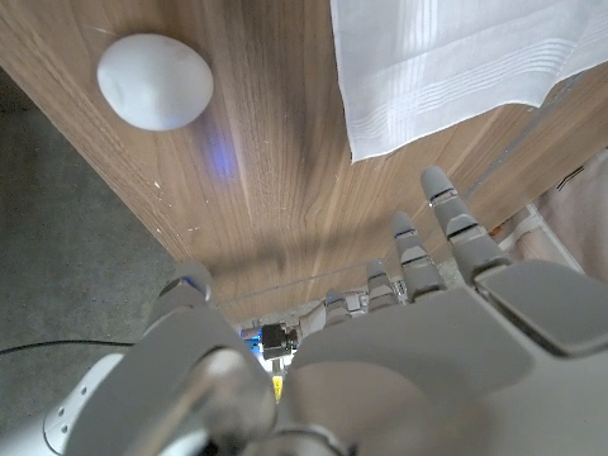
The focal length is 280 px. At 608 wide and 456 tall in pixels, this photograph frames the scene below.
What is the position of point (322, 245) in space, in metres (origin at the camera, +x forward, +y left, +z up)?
(0.493, -0.034, -0.028)

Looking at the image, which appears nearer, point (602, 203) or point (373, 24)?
point (373, 24)

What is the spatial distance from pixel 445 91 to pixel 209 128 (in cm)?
21.0

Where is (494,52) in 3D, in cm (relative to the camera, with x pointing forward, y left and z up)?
(23.2, -16.1, 13.6)

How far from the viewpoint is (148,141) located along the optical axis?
22.3cm

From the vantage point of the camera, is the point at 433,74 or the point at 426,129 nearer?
the point at 433,74

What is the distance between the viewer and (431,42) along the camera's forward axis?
0.21 m

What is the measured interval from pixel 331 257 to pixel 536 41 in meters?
0.41

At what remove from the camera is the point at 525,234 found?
0.68 metres

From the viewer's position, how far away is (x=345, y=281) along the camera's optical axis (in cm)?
76.2

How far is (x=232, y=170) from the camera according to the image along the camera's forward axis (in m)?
0.27

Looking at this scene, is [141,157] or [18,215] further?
[18,215]

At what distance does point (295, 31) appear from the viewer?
18.0cm

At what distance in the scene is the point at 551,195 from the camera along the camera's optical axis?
59.0cm

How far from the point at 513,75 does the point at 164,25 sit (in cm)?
29.5

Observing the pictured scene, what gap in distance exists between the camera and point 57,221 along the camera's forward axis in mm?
894

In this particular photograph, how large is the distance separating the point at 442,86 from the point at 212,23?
0.642 ft

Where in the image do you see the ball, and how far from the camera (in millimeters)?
(155, 79), 151 millimeters
